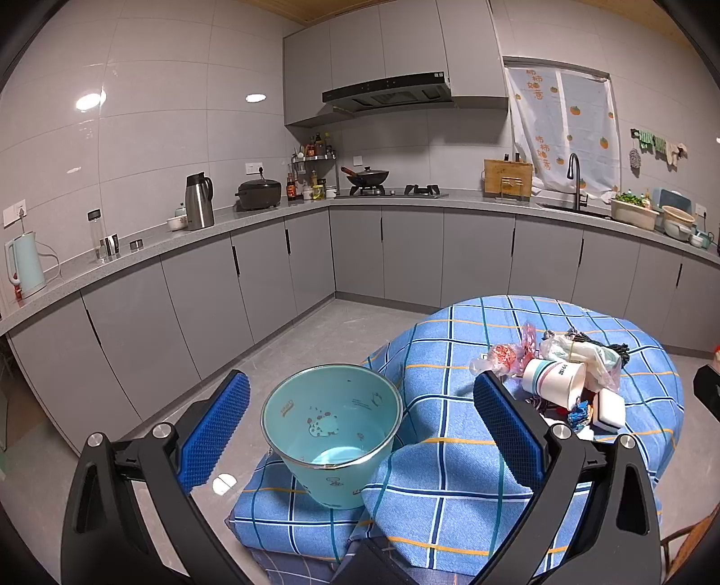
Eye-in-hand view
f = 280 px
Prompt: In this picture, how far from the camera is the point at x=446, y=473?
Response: 29 cm

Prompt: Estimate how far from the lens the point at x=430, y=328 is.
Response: 56 cm

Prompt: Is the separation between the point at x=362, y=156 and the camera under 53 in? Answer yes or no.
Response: No

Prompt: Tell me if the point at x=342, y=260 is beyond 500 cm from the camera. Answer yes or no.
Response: No

